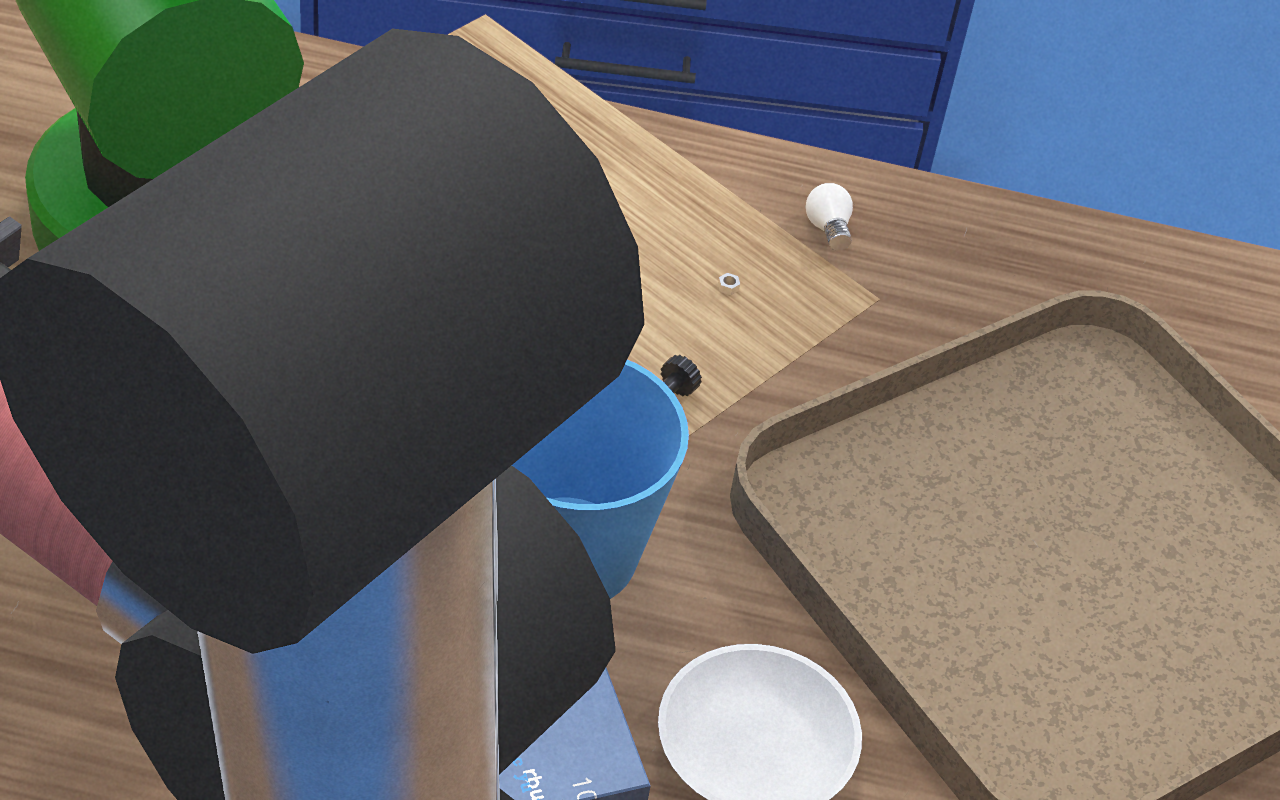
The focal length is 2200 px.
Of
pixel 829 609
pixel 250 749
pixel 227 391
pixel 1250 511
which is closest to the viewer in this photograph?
pixel 227 391

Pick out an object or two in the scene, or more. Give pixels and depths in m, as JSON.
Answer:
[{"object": "bowl", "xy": [759, 726], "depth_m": 0.912}, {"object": "nut", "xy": [729, 280], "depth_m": 1.091}]

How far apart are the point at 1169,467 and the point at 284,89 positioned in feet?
1.46

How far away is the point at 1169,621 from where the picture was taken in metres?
0.97

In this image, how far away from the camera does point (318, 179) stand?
45.2cm

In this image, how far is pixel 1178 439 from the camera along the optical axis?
1.05m

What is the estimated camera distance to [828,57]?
2290 millimetres

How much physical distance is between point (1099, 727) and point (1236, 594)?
0.347 feet

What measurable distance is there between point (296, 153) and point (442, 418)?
0.06 m

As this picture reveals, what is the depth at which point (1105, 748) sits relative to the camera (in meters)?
0.92

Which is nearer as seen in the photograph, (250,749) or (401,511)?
(401,511)

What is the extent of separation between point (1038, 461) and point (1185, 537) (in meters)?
0.07

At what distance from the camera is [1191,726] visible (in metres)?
0.94

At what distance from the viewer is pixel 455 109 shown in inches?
18.53

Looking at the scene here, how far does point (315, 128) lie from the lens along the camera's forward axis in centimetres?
46.2

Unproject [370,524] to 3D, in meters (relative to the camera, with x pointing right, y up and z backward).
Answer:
(-0.055, -0.025, -0.447)

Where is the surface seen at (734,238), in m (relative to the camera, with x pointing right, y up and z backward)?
(0.048, 0.082, -1.115)

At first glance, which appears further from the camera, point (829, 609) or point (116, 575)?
point (829, 609)
